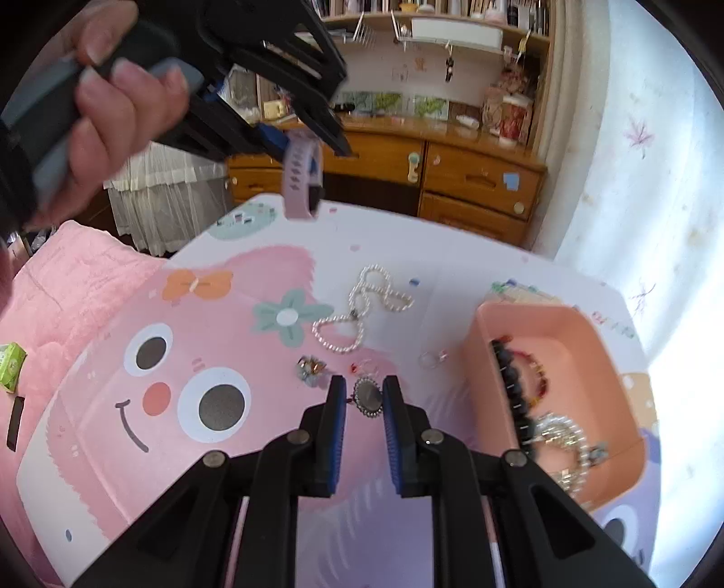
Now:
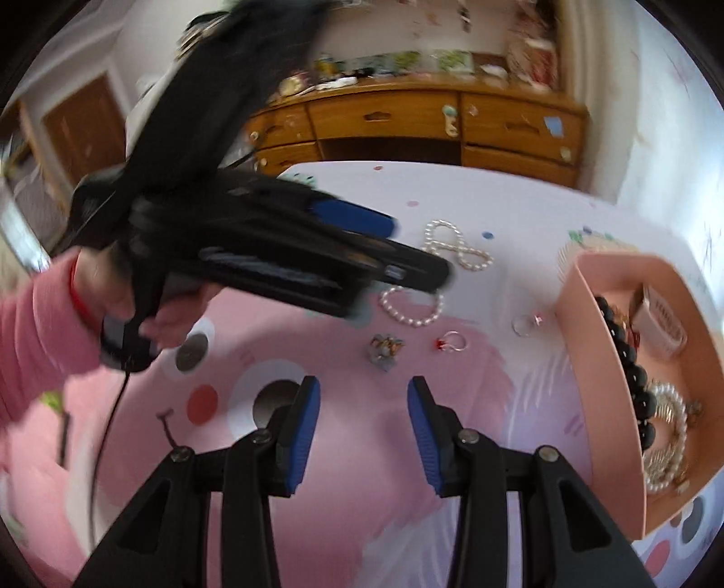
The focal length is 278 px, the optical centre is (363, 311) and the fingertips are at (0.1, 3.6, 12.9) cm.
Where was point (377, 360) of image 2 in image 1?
[302, 376]
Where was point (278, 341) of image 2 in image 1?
[225, 352]
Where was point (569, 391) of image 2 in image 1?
[465, 416]
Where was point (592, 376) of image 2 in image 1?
[483, 404]
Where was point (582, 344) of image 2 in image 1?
[477, 378]
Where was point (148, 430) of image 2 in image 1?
[106, 418]
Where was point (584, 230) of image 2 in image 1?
[509, 282]
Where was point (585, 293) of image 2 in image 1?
[480, 336]
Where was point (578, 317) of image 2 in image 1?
[474, 356]
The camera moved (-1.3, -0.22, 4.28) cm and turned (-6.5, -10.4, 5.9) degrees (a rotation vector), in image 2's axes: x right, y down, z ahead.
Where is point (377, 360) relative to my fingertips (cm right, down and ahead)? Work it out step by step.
Match in image 1: (302, 376)
Lens distortion: too large to triangulate
Depth: about 17.4 cm
Right of the camera = (x - centre x) * depth / focal length = (377 - 363) * 17.4 / 278 = 0.9 cm
Down from the camera = (y - centre y) * depth / focal length = (360 - 311) * 17.4 / 278 = 3.1 cm
Offset = (right, down, depth) - fingertips = (0.9, 3.1, 17.4) - (0.1, 3.6, 12.9) = (0.8, -0.5, 4.5) cm
Would the fingertips close on that exact spot? no
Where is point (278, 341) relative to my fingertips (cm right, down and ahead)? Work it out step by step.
Match in image 1: (225, 352)
Lens distortion: too large to triangulate
Depth: about 19.8 cm
Right of the camera: about -6.3 cm
Down from the camera: about 2.2 cm
Offset = (right, down, depth) - fingertips = (-6.3, 2.2, 19.8) - (0.1, 3.6, 12.9) = (-6.4, -1.4, 6.9) cm
Would the fingertips close on that exact spot? no
